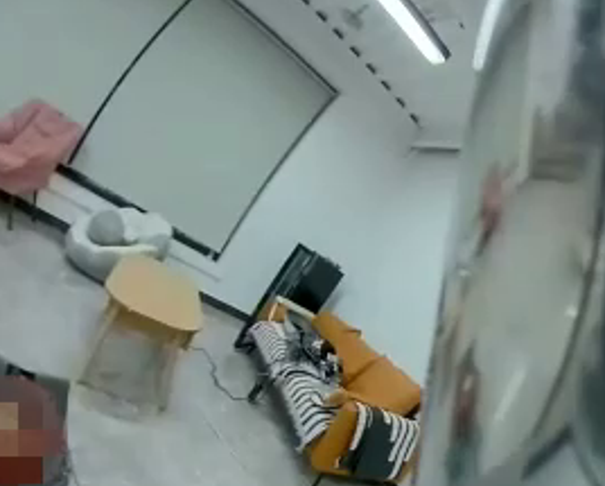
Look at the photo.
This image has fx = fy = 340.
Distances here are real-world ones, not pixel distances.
Measure the point at [411, 66] to the point at [319, 236], straight line.
Answer: 1.9 metres.
If I'm looking through this camera, how far away is the point at [199, 222]?
Answer: 3.8 metres.
Which is further into the scene, the point at [269, 272] or the point at [251, 378]?
Answer: The point at [269, 272].
Tell me how far into the scene the point at [317, 161] sits, measured from the camera.
Answer: 3.9 metres.
How far is the point at [411, 66] from where the picture was taken?
Answer: 3.1 metres.
Tell me the distance between the point at [199, 222] and the point at [317, 161].
Answer: 1.3 metres.
